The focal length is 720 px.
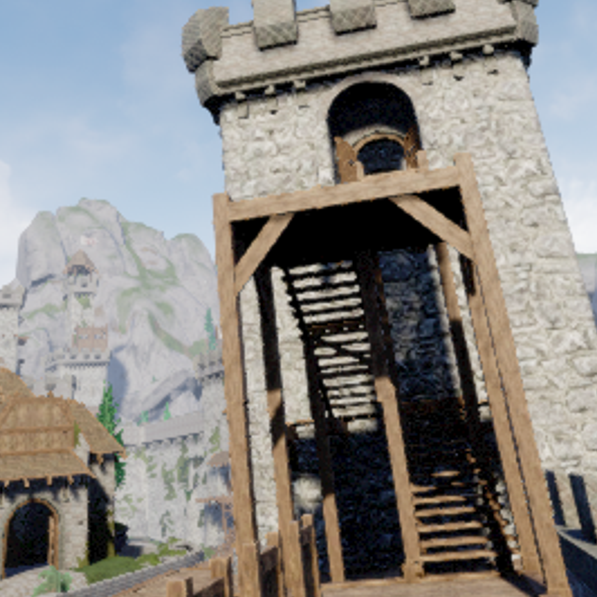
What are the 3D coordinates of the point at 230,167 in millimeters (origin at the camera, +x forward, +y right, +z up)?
(22706, -2228, 4394)

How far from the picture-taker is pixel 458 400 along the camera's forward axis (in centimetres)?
1793

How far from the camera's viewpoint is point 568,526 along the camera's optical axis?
49.4 ft

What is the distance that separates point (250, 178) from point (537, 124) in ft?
29.2

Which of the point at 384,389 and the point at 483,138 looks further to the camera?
the point at 483,138

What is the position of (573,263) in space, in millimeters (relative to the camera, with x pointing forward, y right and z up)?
(20495, 7547, 1211)

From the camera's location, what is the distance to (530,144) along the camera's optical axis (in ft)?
69.5

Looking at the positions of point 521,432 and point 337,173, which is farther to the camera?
point 337,173

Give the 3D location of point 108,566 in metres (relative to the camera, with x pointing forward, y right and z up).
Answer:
(43.06, -10.57, -13.99)

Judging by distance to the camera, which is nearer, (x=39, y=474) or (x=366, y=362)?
(x=366, y=362)

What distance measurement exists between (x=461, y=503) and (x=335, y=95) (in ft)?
39.7

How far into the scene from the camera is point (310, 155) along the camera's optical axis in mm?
22276

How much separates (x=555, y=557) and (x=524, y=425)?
1537 millimetres

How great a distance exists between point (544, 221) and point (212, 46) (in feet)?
38.6

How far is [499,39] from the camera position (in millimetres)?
21460

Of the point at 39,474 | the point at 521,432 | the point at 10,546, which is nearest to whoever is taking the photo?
the point at 521,432

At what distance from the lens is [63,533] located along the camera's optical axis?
43167 mm

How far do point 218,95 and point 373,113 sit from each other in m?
5.23

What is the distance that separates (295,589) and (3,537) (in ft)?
124

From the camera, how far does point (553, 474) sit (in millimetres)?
15340

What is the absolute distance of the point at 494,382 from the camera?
43.6ft

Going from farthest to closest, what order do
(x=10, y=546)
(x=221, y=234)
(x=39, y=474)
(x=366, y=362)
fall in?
1. (x=10, y=546)
2. (x=39, y=474)
3. (x=366, y=362)
4. (x=221, y=234)

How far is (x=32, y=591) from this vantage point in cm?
3788
